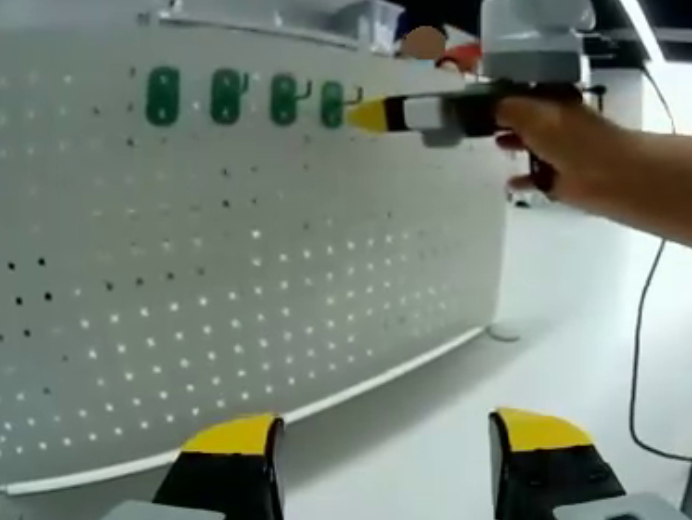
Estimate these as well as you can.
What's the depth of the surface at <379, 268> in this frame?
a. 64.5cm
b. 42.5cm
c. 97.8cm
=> b
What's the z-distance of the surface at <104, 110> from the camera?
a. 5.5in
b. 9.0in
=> b
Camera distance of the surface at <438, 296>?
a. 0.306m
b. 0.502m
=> b
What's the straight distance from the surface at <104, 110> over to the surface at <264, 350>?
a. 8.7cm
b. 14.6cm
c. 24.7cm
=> c
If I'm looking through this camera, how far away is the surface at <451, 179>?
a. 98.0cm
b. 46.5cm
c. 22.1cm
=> b
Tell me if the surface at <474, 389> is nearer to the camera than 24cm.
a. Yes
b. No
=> b
